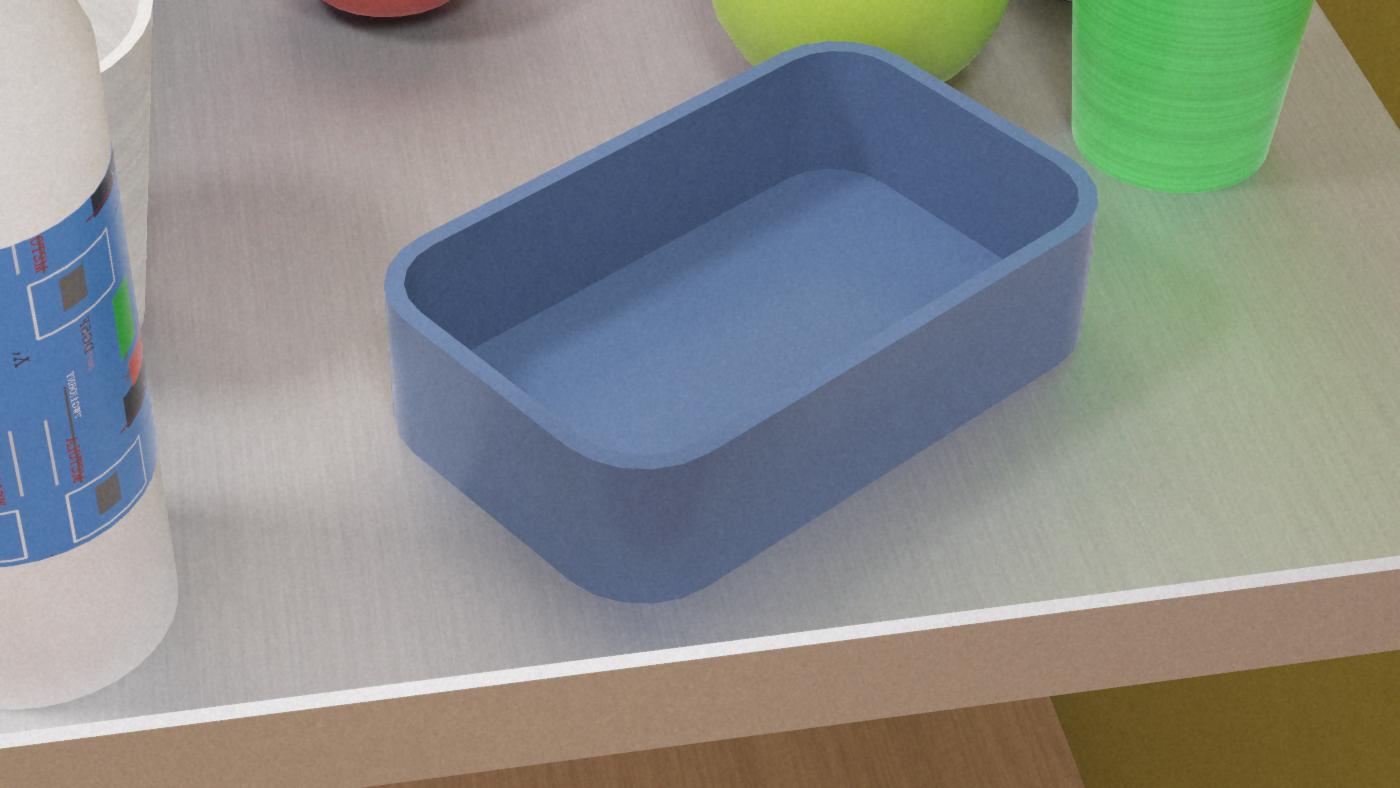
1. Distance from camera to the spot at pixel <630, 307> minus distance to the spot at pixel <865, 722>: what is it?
-42.0 inches
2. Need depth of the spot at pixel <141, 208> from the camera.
24.9 inches
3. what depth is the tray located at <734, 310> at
26.0 inches
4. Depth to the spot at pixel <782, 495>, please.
23.5 inches
